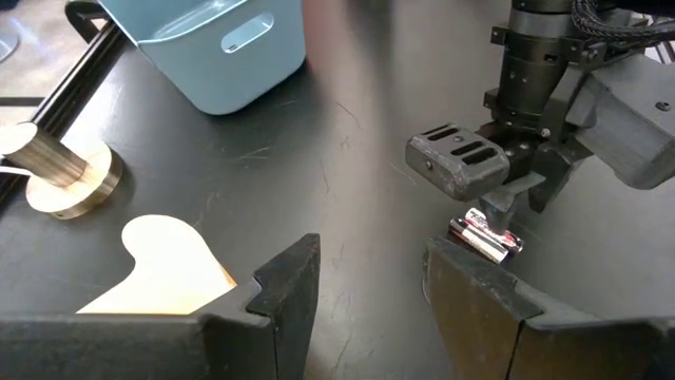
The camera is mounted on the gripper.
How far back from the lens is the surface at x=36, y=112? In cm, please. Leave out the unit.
46.2
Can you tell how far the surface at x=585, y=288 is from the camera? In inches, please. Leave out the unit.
10.7
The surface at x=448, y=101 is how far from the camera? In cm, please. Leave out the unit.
39.8
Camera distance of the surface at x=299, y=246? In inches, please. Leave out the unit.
3.7
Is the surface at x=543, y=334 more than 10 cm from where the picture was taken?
Nope.
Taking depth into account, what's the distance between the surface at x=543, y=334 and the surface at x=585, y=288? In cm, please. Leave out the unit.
28.2
